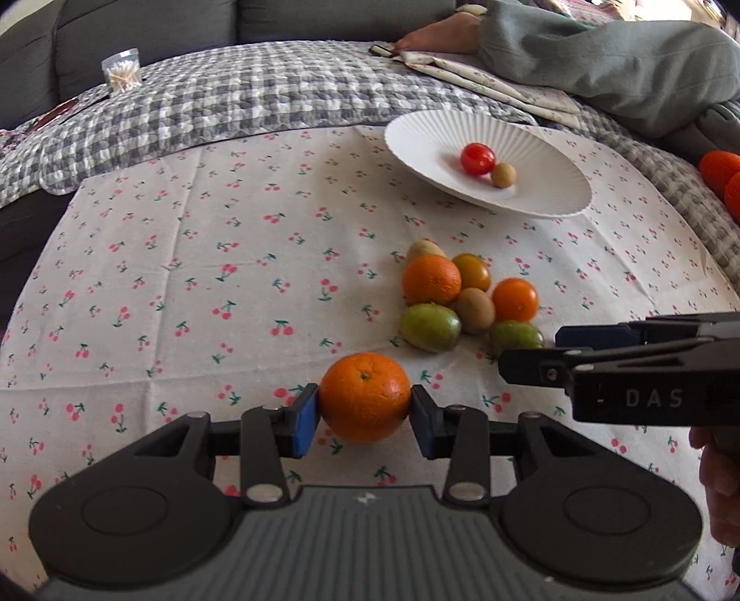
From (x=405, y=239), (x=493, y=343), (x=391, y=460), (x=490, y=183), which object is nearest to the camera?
(x=391, y=460)

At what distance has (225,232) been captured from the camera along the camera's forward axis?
267 millimetres

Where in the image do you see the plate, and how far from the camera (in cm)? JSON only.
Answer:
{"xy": [426, 153], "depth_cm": 32.2}

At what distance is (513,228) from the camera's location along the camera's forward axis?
288 mm

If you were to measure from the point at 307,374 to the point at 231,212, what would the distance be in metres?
0.175

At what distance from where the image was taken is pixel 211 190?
30.5cm

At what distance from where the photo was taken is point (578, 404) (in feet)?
0.339

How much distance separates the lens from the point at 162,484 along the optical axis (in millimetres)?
56

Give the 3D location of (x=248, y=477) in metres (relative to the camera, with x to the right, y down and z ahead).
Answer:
(-0.026, 0.036, 0.066)

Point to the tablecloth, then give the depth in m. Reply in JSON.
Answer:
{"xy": [231, 259], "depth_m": 0.248}

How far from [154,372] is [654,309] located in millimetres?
405

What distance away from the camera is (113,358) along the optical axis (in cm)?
18.7

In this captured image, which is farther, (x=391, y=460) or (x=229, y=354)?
(x=229, y=354)

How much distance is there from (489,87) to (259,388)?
52.4 centimetres

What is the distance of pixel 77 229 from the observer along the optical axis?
270 millimetres

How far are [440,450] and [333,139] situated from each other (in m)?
0.372

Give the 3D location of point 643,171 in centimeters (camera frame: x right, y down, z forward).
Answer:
(43.8, -22.0, 37.8)

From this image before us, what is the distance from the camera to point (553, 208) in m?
0.266

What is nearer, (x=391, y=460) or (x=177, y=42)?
(x=391, y=460)
